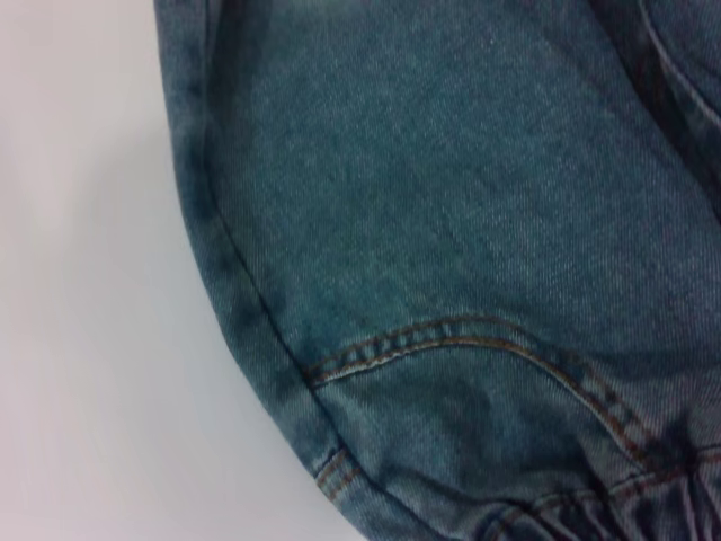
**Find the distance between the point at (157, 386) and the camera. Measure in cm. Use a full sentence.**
The estimated depth of the point at (157, 386) from the camera is 27.6 cm.

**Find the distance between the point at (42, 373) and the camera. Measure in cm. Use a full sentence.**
The estimated depth of the point at (42, 373) from the camera is 28.9 cm.

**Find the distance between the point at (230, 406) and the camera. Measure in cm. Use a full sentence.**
The estimated depth of the point at (230, 406) from the camera is 26.8 cm.

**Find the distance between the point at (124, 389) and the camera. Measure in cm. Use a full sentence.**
The estimated depth of the point at (124, 389) from the camera is 27.9 cm.

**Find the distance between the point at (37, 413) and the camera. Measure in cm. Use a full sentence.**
The estimated depth of the point at (37, 413) from the camera is 28.6 cm.

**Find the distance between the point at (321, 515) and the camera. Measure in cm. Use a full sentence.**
The estimated depth of the point at (321, 515) from the camera is 25.1 cm.

